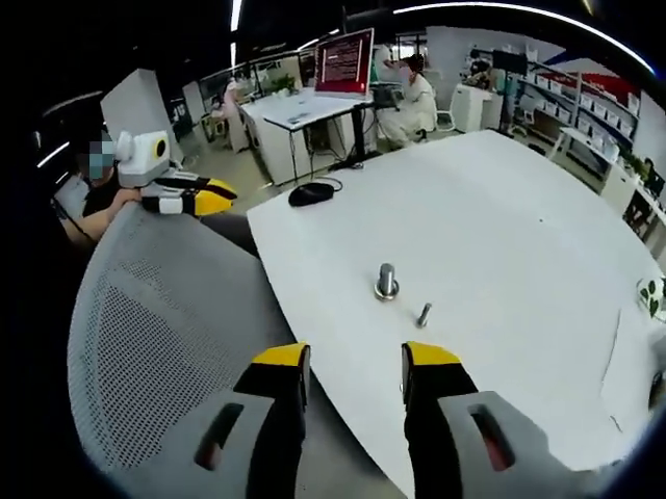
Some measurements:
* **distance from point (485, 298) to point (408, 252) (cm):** 15.9
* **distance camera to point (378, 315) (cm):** 30.7
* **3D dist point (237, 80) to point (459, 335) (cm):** 529.0
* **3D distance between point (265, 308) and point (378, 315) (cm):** 18.3
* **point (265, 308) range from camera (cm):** 33.9
